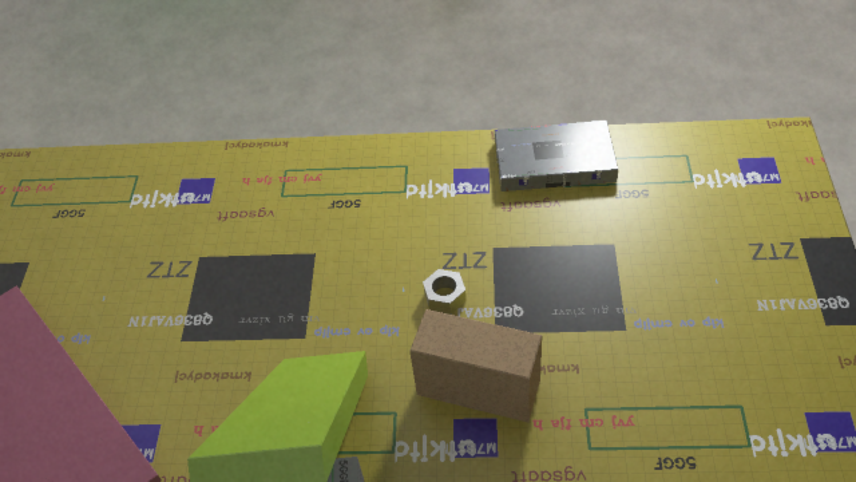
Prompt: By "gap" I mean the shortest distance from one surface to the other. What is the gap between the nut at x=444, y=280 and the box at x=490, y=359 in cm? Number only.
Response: 3.4

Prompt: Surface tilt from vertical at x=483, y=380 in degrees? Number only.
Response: 0

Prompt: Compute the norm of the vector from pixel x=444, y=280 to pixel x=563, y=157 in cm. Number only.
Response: 13.8

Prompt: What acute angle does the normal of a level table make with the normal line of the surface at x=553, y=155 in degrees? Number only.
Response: 0

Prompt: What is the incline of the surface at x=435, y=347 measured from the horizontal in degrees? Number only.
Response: 1

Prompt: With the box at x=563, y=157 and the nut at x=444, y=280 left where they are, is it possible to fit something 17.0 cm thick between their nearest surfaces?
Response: no

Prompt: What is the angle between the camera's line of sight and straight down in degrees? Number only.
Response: 39

